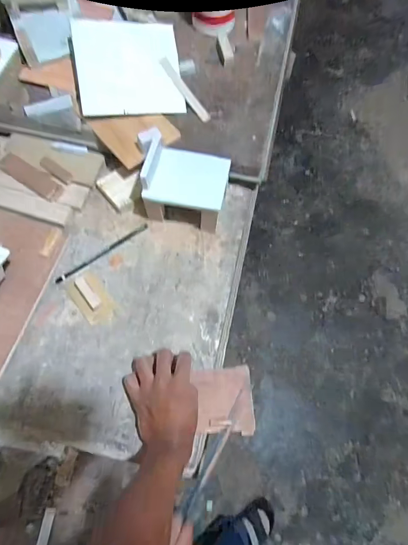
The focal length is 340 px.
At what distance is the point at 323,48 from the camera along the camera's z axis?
6.139 feet

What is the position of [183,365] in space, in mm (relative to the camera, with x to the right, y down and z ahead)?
(-26, 119, 441)

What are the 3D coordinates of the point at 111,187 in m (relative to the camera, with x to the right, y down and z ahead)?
(-0.150, -0.137, 0.559)

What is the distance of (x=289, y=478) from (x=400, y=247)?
100.4 centimetres

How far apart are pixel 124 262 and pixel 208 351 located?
18.7 cm

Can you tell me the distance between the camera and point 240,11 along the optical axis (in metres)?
0.66

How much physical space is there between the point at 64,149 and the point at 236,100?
0.30 meters

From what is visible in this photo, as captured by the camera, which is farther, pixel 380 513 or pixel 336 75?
pixel 336 75

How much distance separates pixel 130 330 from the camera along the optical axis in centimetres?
49.6

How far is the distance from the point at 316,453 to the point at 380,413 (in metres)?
0.27

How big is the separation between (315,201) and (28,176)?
4.122ft

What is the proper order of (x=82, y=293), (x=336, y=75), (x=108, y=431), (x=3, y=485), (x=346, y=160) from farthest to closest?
1. (x=336, y=75)
2. (x=346, y=160)
3. (x=3, y=485)
4. (x=82, y=293)
5. (x=108, y=431)

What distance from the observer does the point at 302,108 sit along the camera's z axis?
5.544 ft

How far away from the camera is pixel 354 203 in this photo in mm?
1526

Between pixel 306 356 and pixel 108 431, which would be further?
pixel 306 356

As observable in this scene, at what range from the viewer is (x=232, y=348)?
129.5 centimetres

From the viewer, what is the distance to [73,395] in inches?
18.28

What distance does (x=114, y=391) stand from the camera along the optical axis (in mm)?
468

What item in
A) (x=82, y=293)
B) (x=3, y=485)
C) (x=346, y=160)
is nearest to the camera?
(x=82, y=293)

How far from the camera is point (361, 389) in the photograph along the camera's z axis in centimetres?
124.6

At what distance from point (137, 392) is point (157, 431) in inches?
2.17

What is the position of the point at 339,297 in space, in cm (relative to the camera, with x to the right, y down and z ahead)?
(53.7, 10.0, 136.8)

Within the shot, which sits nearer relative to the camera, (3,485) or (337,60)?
(3,485)
